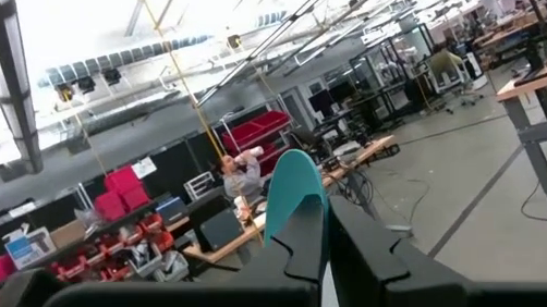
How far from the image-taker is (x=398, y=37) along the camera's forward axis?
5.601 m

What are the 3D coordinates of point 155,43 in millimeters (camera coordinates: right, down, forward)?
(-1316, -1234, 3964)

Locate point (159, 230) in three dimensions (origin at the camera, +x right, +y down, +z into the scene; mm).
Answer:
(-668, 451, 2105)

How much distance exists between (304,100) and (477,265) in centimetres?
365.6

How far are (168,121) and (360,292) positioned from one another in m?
4.909

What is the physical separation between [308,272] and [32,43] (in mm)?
3922

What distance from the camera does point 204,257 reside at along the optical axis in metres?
2.166

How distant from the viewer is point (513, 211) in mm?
2384

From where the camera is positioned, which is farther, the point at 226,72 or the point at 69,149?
the point at 226,72

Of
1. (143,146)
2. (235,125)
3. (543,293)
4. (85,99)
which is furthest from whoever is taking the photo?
(235,125)

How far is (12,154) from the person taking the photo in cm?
387.3

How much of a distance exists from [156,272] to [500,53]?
2.848 metres

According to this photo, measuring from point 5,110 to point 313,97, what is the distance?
12.301 ft

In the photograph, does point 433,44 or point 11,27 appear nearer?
point 11,27

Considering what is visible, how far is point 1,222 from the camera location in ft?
11.596

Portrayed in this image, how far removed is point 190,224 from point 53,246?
2.502ft

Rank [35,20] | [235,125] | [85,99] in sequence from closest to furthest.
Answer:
[35,20] < [85,99] < [235,125]

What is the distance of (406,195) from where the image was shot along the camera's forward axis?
362.6 centimetres

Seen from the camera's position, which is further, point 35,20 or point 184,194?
point 184,194

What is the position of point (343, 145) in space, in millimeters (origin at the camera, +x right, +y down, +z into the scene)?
(610, -71, 3040)

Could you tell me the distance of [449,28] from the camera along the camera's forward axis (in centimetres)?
534.3

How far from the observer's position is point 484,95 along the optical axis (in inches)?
218.84

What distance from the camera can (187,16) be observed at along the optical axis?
4.208 metres
